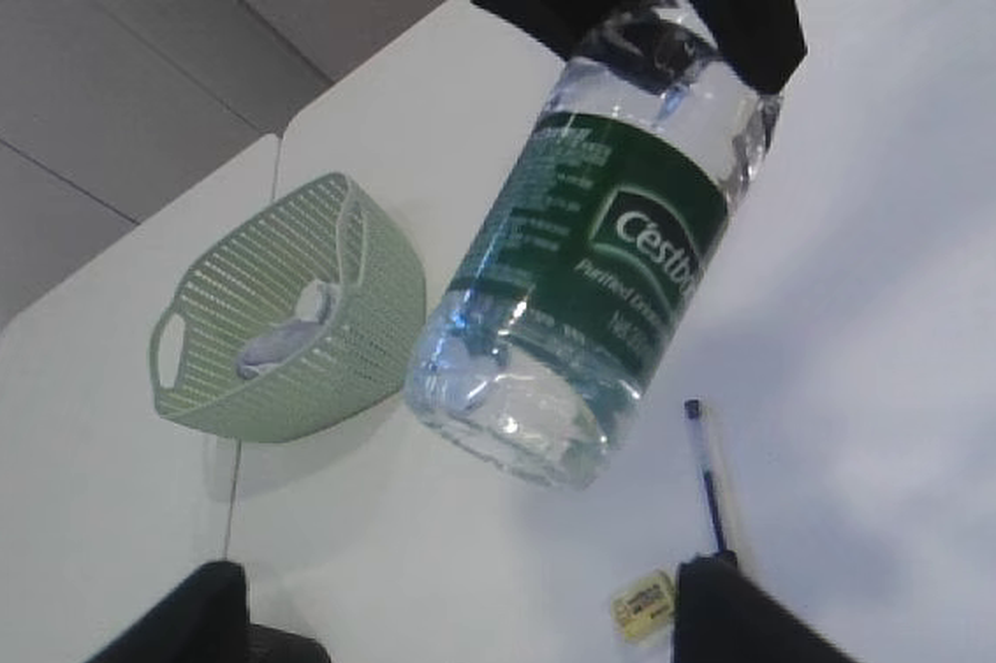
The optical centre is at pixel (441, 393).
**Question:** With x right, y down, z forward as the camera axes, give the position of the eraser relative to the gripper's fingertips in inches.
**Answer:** (3.7, 2.8, 11.7)

